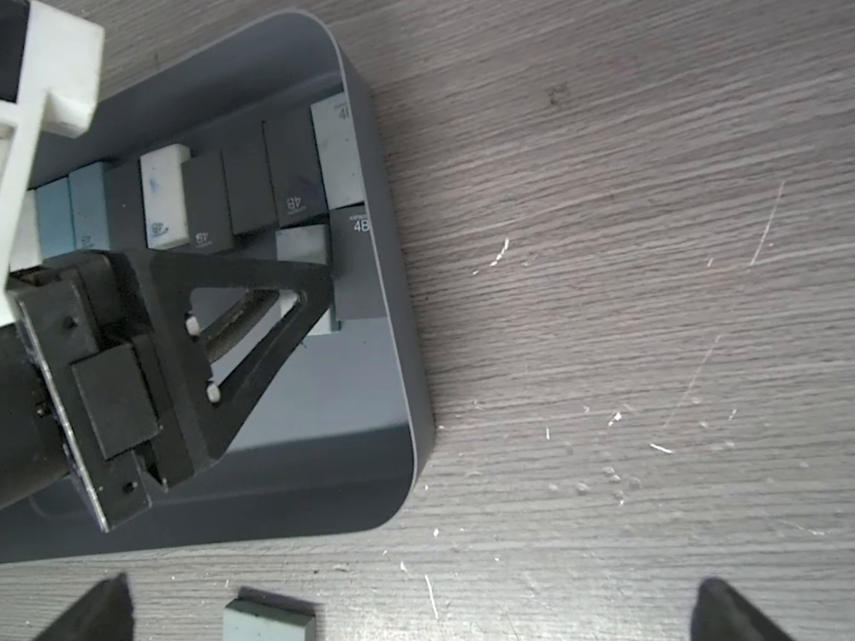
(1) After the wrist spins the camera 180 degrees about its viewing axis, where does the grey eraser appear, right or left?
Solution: Right.
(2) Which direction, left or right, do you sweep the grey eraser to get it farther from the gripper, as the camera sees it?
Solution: Left.
